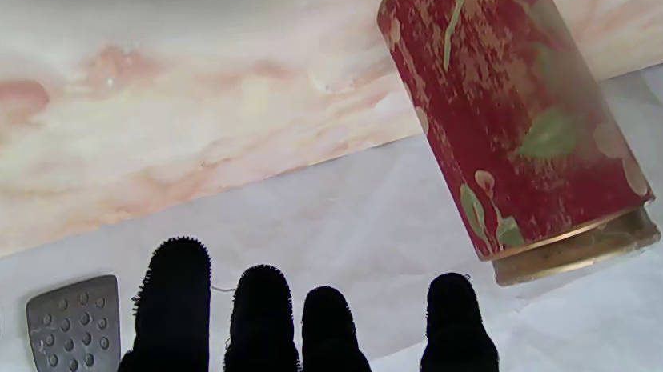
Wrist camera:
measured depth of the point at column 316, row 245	0.518 metres
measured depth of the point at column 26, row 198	0.320 metres
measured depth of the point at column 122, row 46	0.219 metres
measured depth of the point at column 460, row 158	0.246 metres
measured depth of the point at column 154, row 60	0.237 metres
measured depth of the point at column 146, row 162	0.339 metres
